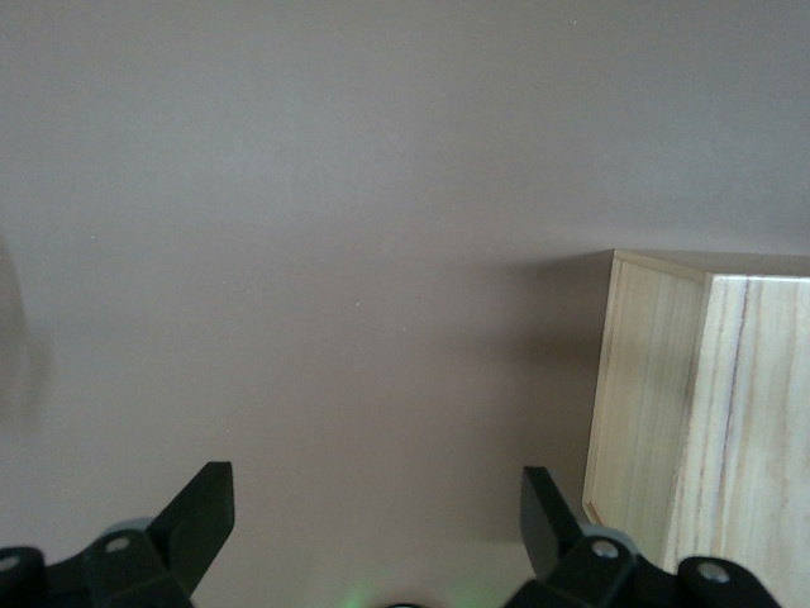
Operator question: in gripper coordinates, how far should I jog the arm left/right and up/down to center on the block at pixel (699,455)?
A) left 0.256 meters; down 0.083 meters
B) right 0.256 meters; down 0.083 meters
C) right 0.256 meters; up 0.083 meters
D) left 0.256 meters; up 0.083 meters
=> B) right 0.256 meters; down 0.083 meters
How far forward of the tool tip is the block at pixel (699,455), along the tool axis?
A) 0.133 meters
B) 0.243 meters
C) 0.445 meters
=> B) 0.243 meters
